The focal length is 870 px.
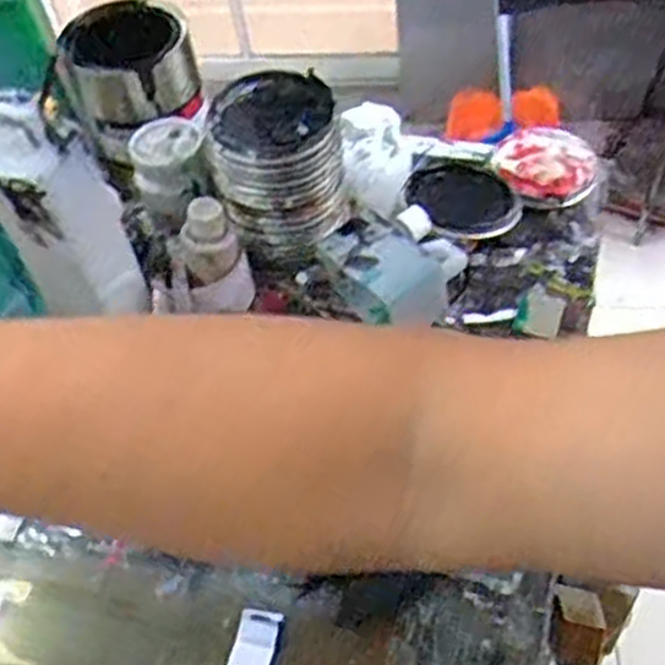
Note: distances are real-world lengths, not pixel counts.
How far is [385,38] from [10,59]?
1.77 meters

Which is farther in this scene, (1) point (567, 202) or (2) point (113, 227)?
(1) point (567, 202)

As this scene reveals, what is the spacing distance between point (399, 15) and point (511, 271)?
1700mm

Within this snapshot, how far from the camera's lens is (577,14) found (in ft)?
5.49

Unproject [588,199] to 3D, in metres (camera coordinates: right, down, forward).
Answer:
(0.238, -0.124, 0.805)

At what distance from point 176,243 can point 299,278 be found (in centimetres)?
11.4

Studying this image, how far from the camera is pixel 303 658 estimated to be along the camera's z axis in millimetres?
562

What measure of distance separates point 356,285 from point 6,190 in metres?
0.27

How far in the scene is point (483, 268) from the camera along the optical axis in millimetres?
746

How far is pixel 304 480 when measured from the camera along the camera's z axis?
0.30 metres

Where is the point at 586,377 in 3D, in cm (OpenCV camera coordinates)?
(8.3, 1.5, 28.2)

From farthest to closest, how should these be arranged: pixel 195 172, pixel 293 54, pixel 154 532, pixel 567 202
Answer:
pixel 293 54 > pixel 567 202 > pixel 195 172 > pixel 154 532

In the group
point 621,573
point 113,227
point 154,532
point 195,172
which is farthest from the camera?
point 195,172

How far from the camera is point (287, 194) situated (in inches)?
27.08

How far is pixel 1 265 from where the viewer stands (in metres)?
0.59

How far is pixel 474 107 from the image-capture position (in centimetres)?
240.8

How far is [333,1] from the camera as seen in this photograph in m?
2.27

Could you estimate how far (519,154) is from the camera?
0.83 metres

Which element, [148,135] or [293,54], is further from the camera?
[293,54]

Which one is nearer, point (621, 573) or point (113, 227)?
point (621, 573)

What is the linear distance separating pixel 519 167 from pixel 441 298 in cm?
19.9

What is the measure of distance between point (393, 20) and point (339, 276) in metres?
1.72

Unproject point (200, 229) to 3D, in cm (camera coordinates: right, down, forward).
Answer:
(-10.2, -7.9, 69.0)
